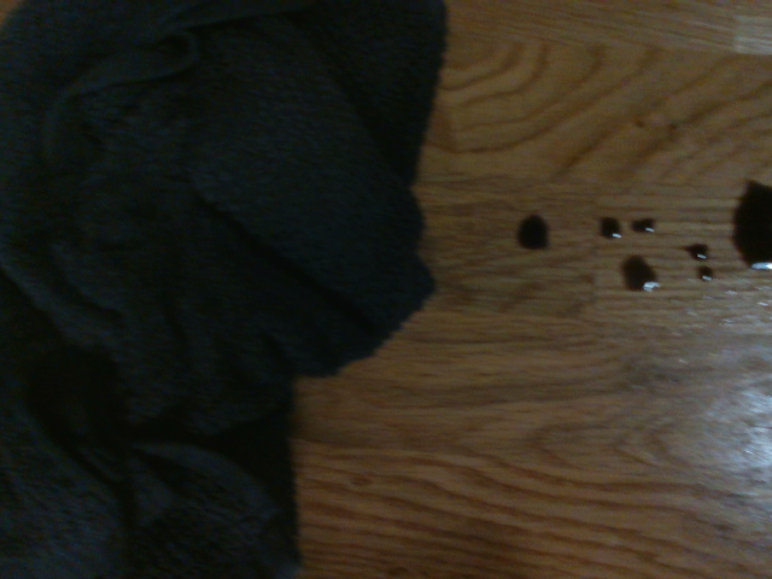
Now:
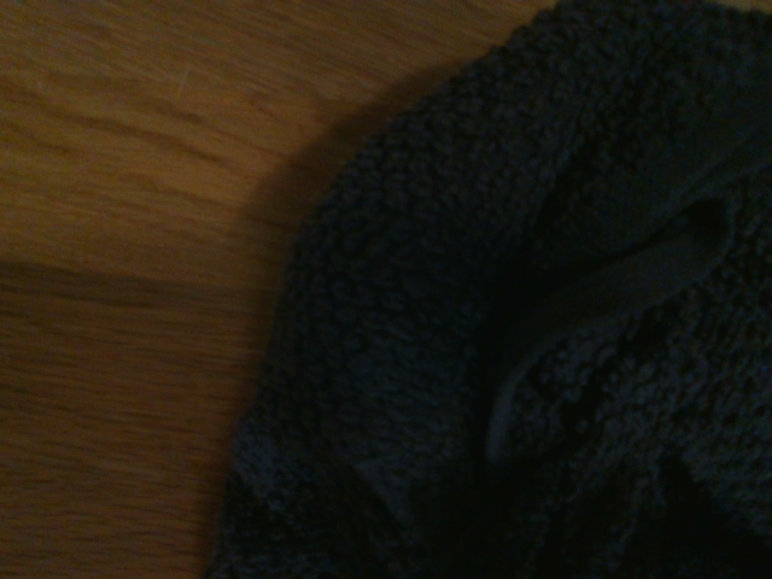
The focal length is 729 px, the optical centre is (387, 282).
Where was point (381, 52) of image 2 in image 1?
out of view
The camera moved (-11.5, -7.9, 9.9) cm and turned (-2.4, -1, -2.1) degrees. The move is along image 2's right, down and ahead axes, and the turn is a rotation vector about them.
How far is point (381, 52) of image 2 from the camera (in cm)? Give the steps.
In image 1: out of view, so can't triangulate
Depth by eye ≈ 20.9 cm
